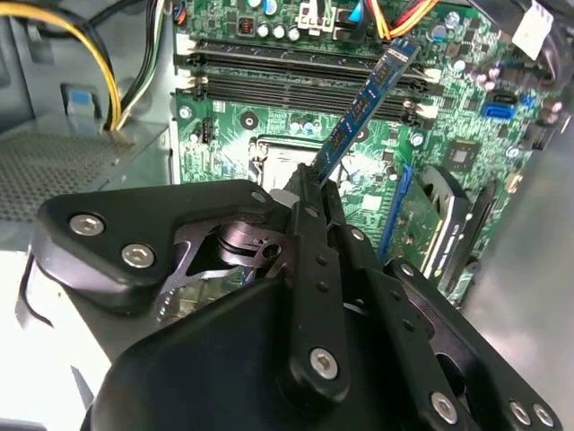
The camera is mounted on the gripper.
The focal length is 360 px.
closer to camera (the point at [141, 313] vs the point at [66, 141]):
The point at [141, 313]
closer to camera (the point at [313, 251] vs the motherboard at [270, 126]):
The point at [313, 251]
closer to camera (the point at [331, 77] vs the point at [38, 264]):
The point at [38, 264]
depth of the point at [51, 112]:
0.254 m
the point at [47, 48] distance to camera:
0.232 m
